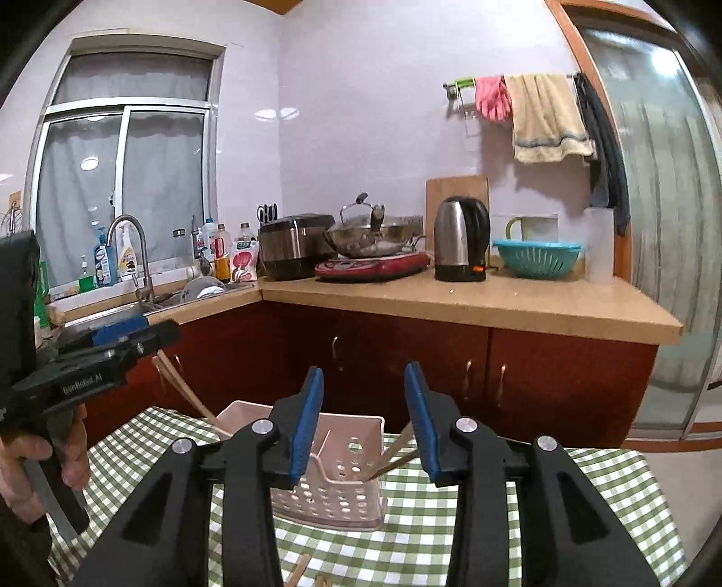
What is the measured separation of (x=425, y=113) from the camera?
95.1 cm

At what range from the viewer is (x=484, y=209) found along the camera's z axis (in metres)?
0.604

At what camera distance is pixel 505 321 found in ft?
1.480

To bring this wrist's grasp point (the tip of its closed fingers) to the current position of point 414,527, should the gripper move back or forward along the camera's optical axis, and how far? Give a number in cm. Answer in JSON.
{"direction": "forward", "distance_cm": 11.8}

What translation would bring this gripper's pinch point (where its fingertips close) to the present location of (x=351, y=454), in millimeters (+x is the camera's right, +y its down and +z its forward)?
(-15, 133, 151)

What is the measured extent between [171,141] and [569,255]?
1.921 metres

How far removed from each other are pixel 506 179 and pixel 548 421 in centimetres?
82.7

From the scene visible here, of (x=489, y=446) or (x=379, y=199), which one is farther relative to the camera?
(x=379, y=199)

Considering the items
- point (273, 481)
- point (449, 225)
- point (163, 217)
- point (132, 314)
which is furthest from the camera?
point (163, 217)

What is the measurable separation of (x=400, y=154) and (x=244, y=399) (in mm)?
1152

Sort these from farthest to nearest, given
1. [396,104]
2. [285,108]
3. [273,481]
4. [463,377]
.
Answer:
[285,108] > [396,104] > [463,377] > [273,481]

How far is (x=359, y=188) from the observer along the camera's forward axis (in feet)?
4.058

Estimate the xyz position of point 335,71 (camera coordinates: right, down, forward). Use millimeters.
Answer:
(-153, -1287, 1124)

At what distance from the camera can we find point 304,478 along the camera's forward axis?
23.3cm

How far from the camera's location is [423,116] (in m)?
0.960

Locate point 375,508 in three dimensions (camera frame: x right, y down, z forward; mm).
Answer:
(13, 221, 241)

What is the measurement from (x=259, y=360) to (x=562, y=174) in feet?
4.157

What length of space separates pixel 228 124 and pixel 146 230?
0.740m

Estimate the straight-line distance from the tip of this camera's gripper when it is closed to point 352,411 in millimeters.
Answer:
700

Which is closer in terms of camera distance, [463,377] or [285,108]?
[463,377]

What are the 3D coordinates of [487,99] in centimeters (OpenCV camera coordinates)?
(42.7, -70.6, 68.6)

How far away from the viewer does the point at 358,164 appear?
1210mm

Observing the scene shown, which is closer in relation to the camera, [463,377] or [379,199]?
[463,377]

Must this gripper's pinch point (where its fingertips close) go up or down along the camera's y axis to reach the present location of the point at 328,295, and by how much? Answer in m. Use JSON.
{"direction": "up", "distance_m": 0.058}

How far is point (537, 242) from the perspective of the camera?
0.619 m

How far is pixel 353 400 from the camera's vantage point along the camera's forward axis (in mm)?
753

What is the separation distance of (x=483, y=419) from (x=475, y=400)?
0.169 feet
